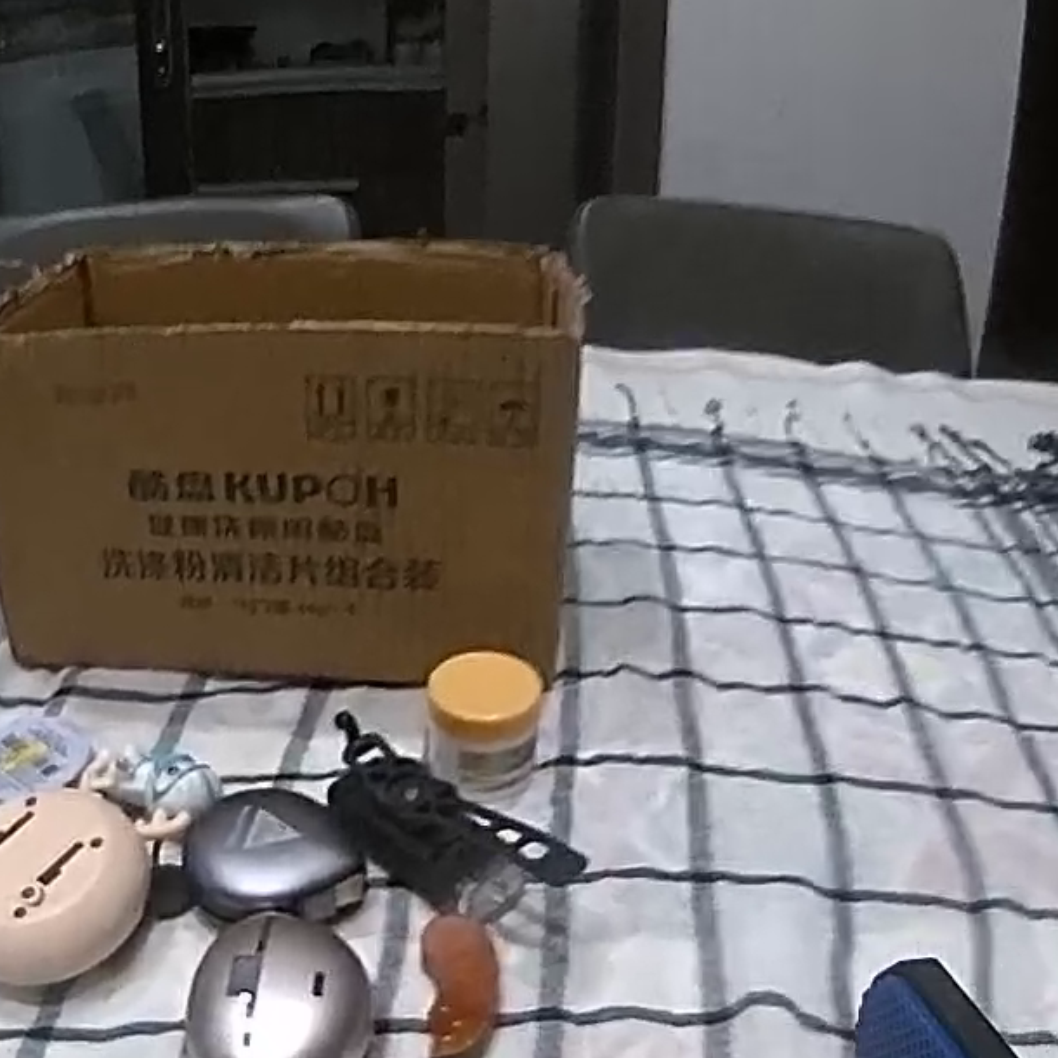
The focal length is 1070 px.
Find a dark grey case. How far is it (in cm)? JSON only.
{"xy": [264, 855], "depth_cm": 32.4}
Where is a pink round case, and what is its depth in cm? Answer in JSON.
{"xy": [39, 887], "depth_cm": 30.1}
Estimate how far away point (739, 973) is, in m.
0.314
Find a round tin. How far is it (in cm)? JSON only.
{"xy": [26, 760], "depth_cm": 37.3}
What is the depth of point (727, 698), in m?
0.431
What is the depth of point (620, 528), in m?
0.555
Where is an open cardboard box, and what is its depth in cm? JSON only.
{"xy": [287, 496], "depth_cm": 38.8}
